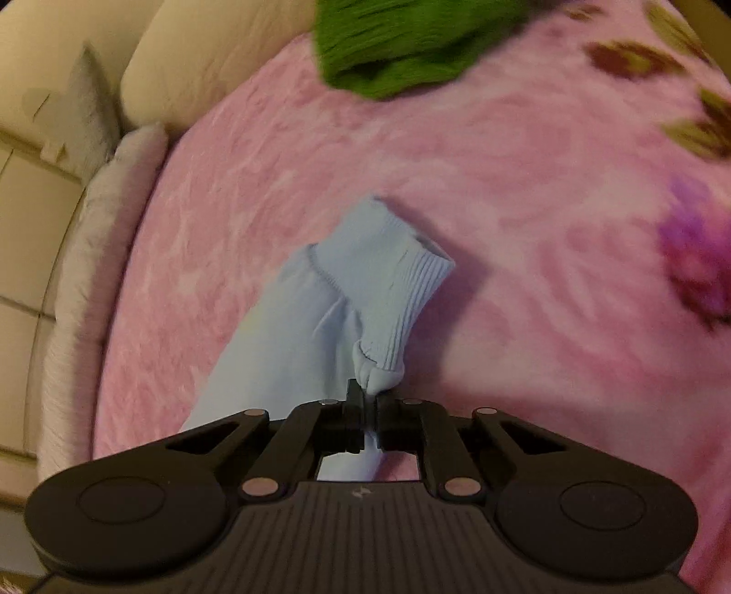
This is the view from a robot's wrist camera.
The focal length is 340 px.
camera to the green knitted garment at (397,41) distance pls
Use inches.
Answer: Looks like 6.4 in.
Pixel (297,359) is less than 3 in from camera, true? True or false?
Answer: False
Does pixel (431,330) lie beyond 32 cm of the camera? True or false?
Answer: False
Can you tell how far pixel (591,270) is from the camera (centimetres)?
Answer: Pixel (591,270) sits about 10.2 cm away.
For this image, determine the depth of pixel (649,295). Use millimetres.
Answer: Estimated at 86 mm.
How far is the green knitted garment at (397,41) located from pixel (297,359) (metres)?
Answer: 0.194 m
